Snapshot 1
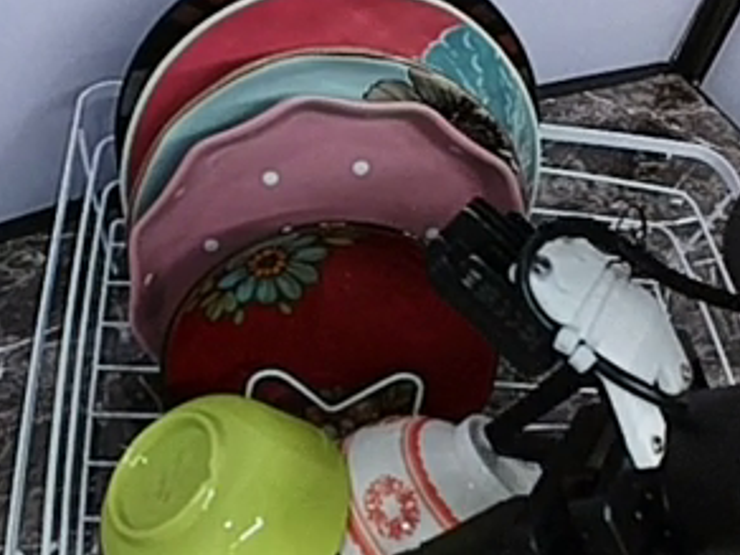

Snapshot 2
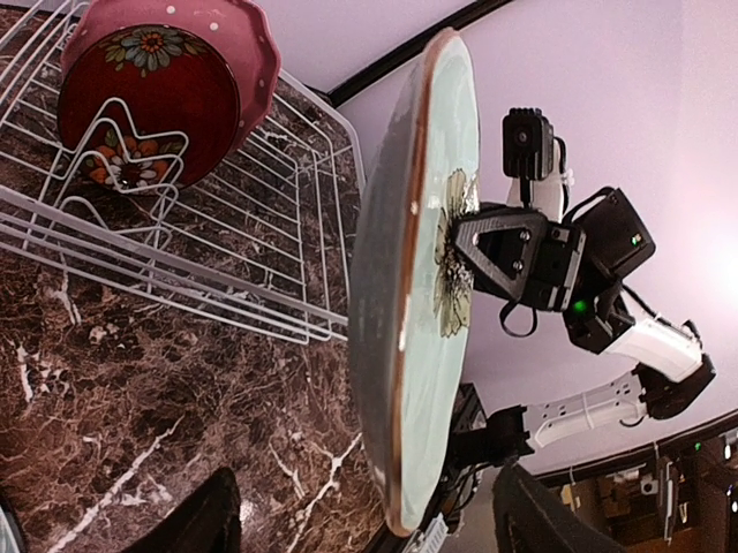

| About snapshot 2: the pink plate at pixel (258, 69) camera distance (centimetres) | 31.5 |
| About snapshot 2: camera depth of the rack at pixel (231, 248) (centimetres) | 41.9 |
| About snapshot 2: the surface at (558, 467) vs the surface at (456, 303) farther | surface at (558, 467) |
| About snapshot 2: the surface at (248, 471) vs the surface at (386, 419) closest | surface at (386, 419) |
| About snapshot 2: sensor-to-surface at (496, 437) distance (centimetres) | 57.5 |
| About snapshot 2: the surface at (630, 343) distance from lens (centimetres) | 35.6 |
